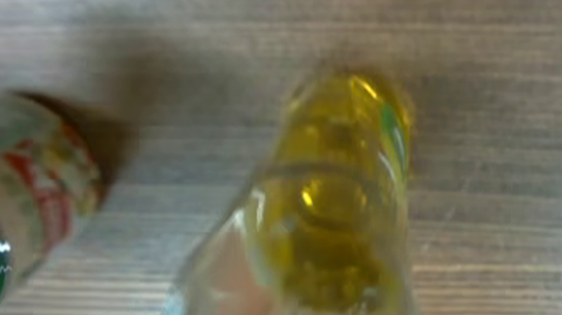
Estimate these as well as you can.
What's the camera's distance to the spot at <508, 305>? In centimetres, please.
21.5 centimeters

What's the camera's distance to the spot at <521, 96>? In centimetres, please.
18.4 centimeters

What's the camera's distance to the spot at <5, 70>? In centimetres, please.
22.2 centimeters

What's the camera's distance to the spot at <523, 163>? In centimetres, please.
19.2 centimeters

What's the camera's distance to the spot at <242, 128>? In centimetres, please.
21.0 centimeters

